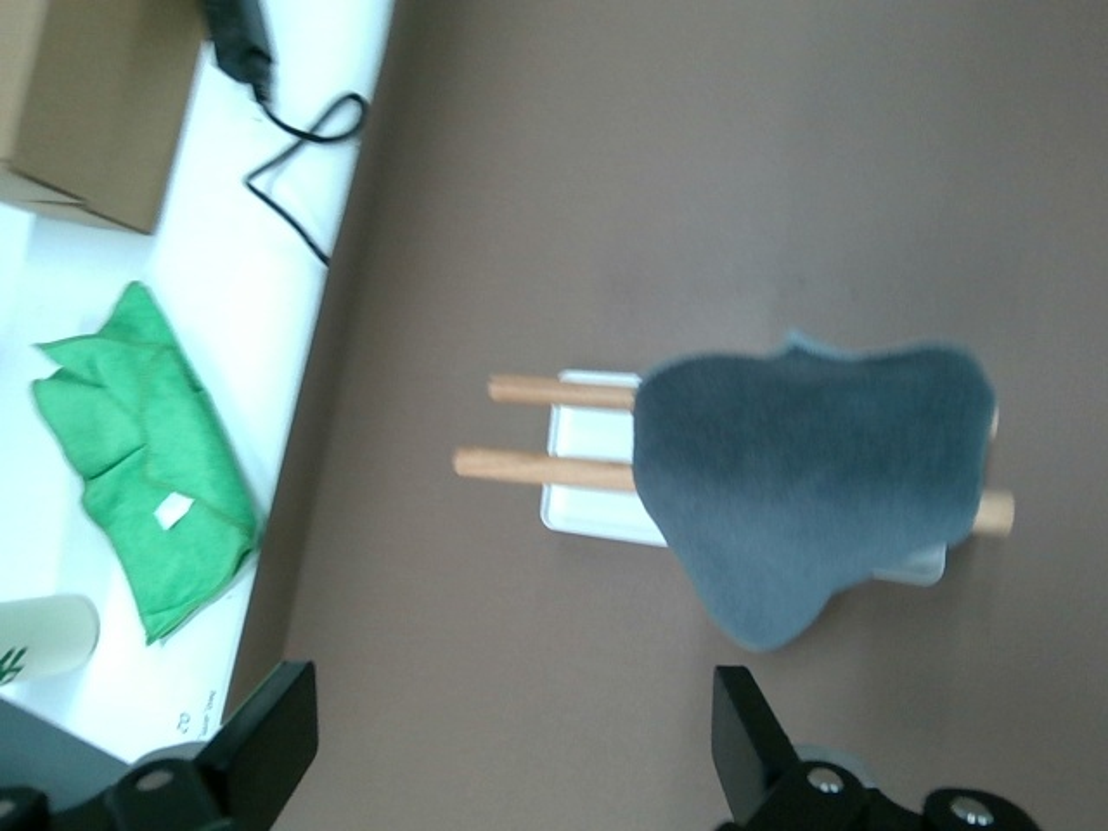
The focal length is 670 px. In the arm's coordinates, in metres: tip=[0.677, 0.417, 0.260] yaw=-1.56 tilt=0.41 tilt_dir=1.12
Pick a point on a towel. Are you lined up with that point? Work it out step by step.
Towel: at (812, 476)
Spot straight below the gripper: (700, 559)
Gap right in the picture ~ 0.068 m
Gap up in the picture ~ 0.048 m
Picture right, in the arm's axes = (cos(yaw), sin(yaw)) = (cos(-1.56), sin(-1.56)) = (0.011, -1.000)
Picture up, in the arm's axes = (-sin(yaw), cos(yaw)) = (1.000, 0.011)
Move = gap right * picture right + gap up * picture up = 0.068 * (0.011, -1.000) + 0.048 * (1.000, 0.011) = (0.049, -0.067) m
Target = tip + move = (0.677, 0.417) + (0.049, -0.067) = (0.726, 0.350) m
Distance to move = sqrt(0.049**2 + (-0.067)**2) = 0.083 m
Lined up (within 0.02 m)? 0.083 >= 0.02, so no
